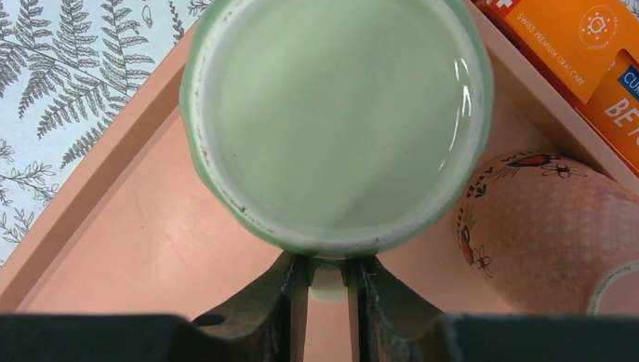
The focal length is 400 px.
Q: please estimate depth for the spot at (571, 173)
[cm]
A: About 15 centimetres from the camera.
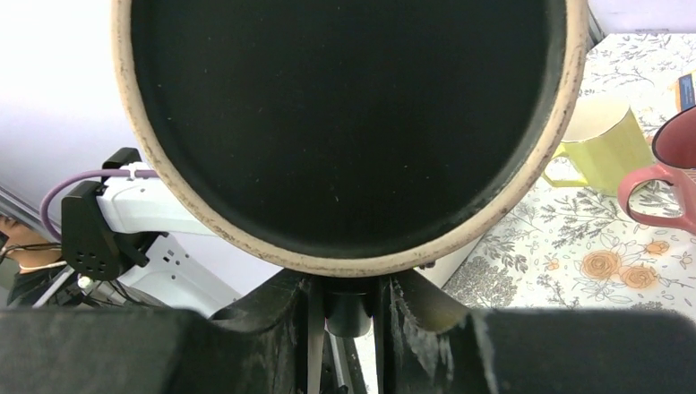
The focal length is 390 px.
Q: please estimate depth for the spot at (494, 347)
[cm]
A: About 3 centimetres from the camera.
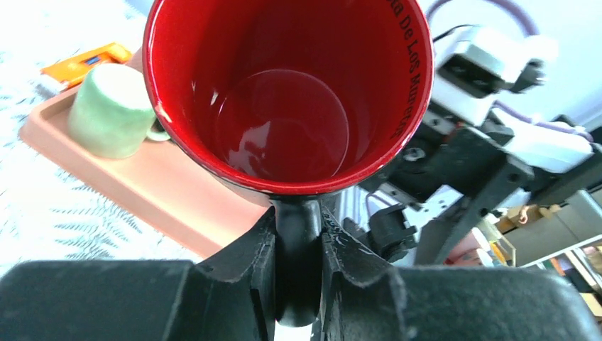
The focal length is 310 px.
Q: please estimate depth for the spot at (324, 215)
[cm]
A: About 12 centimetres from the camera.
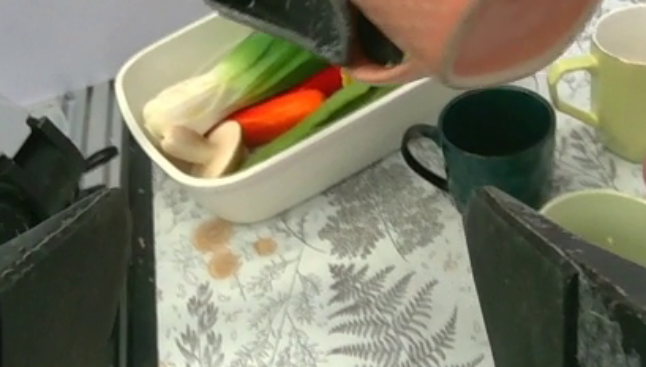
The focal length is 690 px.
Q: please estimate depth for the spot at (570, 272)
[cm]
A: About 10 centimetres from the camera.
